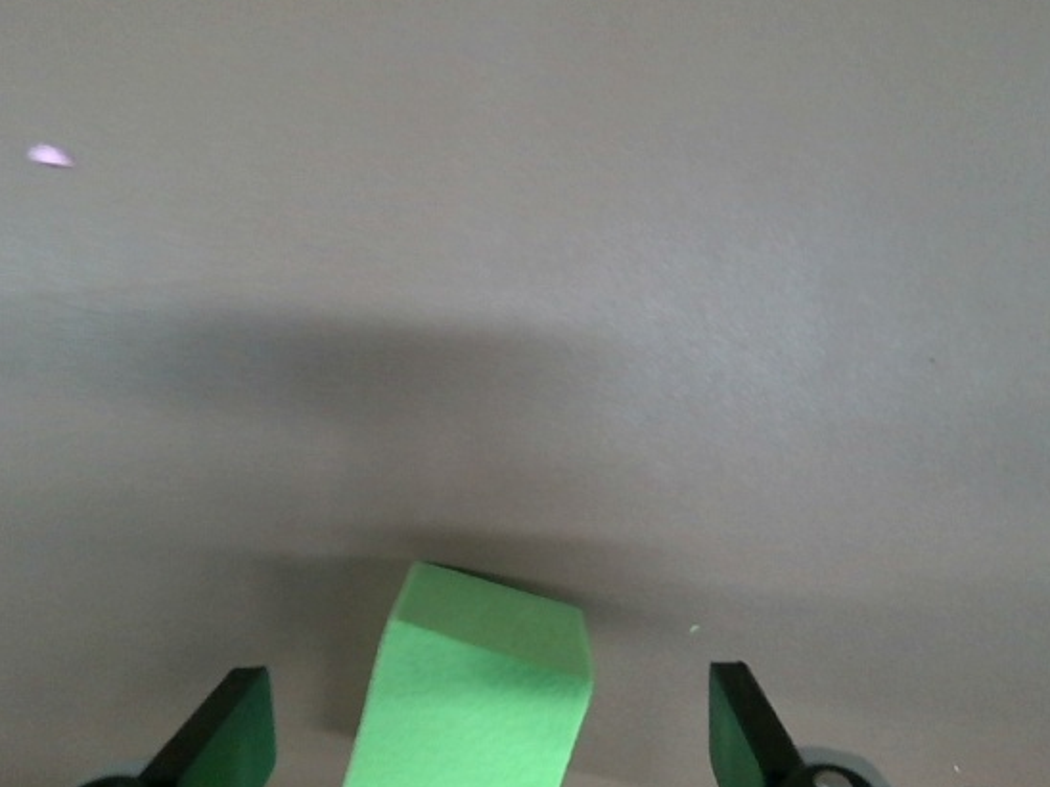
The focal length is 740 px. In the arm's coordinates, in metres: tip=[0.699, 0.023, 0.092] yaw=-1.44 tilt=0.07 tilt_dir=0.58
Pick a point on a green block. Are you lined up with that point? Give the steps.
Green block: pixel (479, 696)
Going straight down, the gripper lands at: (515, 561)
Error right in the picture ≈ -0.007 m
Error up in the picture ≈ -0.020 m
Picture right, in the arm's axes = (cos(yaw), sin(yaw)) = (cos(-1.44), sin(-1.44)) = (0.130, -0.991)
Picture up, in the arm's axes = (-sin(yaw), cos(yaw)) = (0.991, 0.130)
Move = error right * picture right + error up * picture up = -0.007 * (0.130, -0.991) + (-0.020) * (0.991, 0.130) = (-0.021, 0.004) m
Target = tip + move = (0.699, 0.023) + (-0.021, 0.004) = (0.678, 0.027) m
Length of the move = sqrt((-0.021)^2 + 0.004^2) = 0.021 m
Lined up (within 0.02 m)? 0.021 >= 0.02, so no
